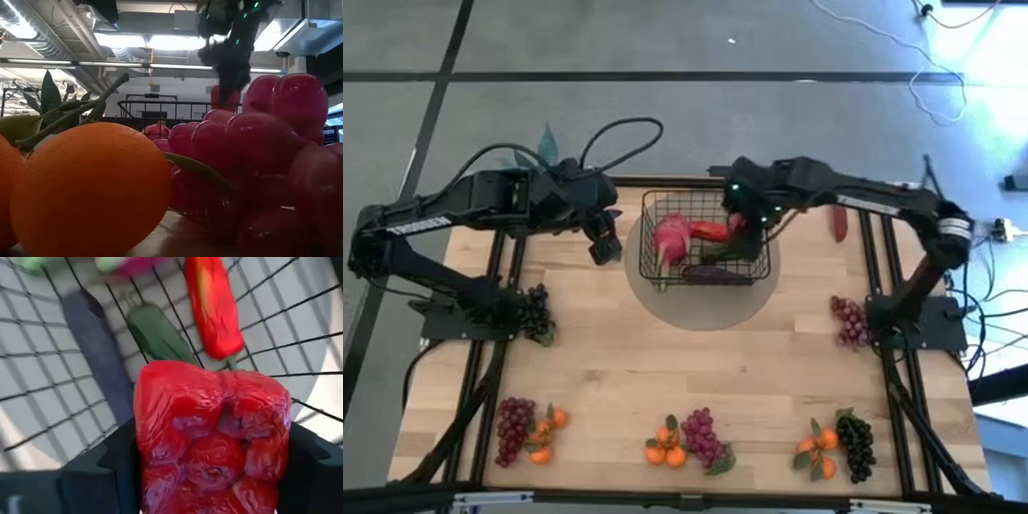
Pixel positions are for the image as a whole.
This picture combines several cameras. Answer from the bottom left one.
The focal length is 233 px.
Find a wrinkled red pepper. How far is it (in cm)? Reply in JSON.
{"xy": [211, 438], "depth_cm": 7.2}
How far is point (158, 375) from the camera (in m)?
0.075
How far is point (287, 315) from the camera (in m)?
0.246
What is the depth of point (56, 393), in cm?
24.9
